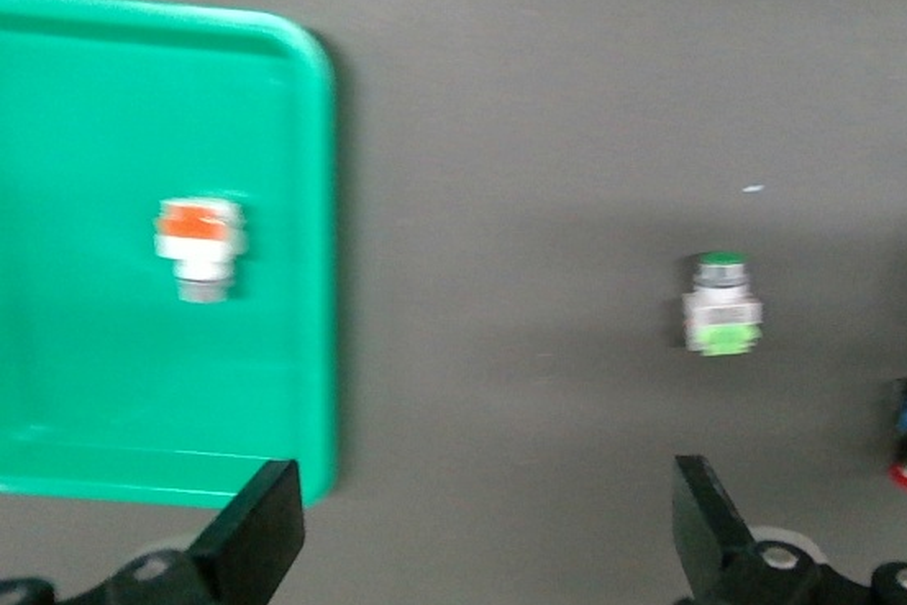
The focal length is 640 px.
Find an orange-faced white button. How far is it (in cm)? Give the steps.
Pixel: (200, 245)
Edges: (200, 197), (200, 302)
Size in pixels = 302 − 197 = 105 px
Actual size ≈ 6.7 cm
Distance = focal length × actual size ÷ size in pixels = 640 × 6.7 ÷ 105 = 40.8 cm
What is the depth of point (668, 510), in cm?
47.8
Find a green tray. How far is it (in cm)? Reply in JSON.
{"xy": [99, 400], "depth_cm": 45.1}
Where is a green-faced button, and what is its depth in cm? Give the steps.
Pixel: (720, 305)
Edges: (722, 254), (722, 354)
Size in pixels = 354 − 254 = 100 px
Actual size ≈ 6.5 cm
Distance = focal length × actual size ÷ size in pixels = 640 × 6.5 ÷ 100 = 41.6 cm
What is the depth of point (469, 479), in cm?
47.0
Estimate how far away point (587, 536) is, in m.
0.485
